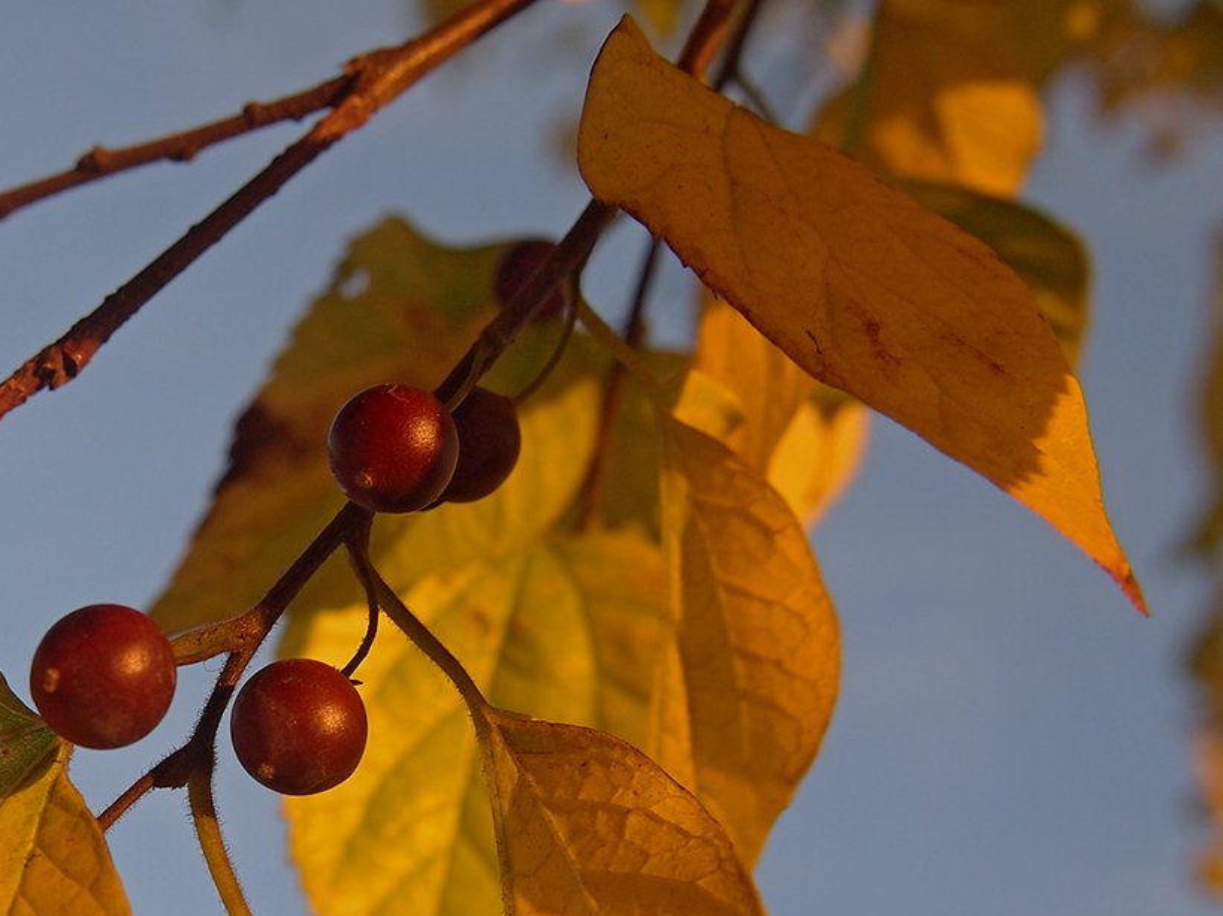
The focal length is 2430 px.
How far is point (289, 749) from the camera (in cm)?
15.7
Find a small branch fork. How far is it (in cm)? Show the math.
Position in the image: (338, 534)
Edges: (105, 828), (604, 206)
Span in pixels = √((604 − 105)² + (828 − 206)²) = 797 px
Physical span ≈ 5.4 cm
Depth = focal length × physical span ÷ span in pixels = 2430 × 5.4 ÷ 797 = 16.5 cm
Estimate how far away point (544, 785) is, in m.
0.164
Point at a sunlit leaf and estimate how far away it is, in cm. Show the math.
Position in the image: (851, 283)
Edges: (595, 73), (1141, 605)
Span in pixels = √((1141 − 595)² + (605 − 73)²) = 762 px
Physical span ≈ 4.6 cm
Depth = focal length × physical span ÷ span in pixels = 2430 × 4.6 ÷ 762 = 14.7 cm
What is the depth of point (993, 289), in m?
0.149
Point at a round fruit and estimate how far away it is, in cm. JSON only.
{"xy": [103, 676], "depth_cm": 15.1}
